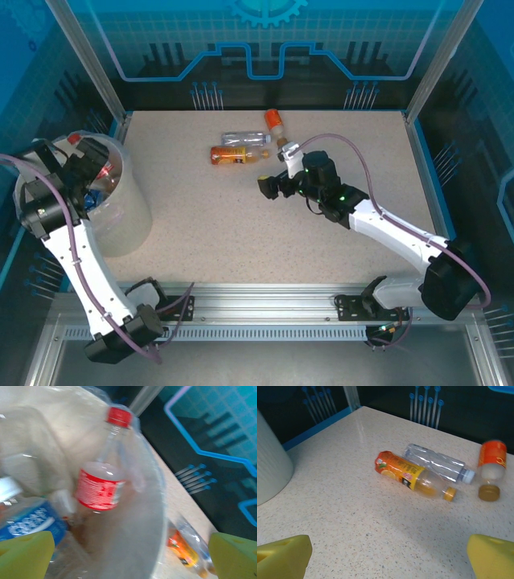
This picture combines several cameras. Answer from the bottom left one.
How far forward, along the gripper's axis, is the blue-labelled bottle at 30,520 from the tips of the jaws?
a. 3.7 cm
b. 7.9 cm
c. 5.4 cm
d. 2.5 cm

c

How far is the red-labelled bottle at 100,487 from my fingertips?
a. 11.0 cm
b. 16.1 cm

a

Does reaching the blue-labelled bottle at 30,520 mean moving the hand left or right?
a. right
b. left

b

